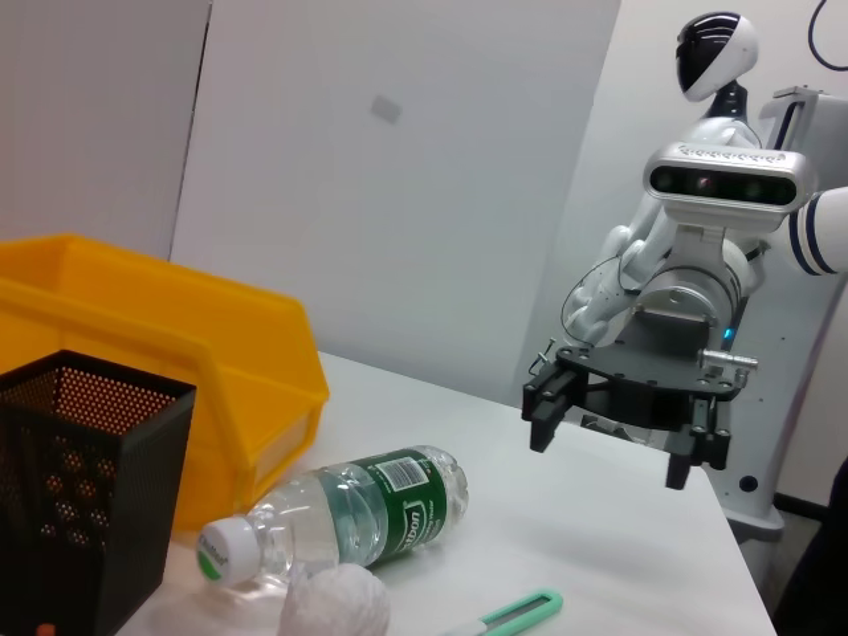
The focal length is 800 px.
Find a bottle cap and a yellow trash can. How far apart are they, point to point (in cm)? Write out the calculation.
Bottle cap: pixel (228, 546), depth ≈ 39.0 cm
Yellow trash can: pixel (204, 310), depth ≈ 56.0 cm
Gap in the image plane ≈ 12.9 cm
Depth gap = 56.0 − 39.0 = 17.0 cm
Total distance = √(gap in the image plane² + depth gap²) = √(12.9² + 17.0²) = 21.3 cm
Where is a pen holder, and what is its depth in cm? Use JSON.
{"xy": [93, 429], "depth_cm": 32.4}
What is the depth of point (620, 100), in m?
2.675
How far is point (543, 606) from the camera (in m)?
0.475
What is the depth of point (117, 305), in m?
0.572
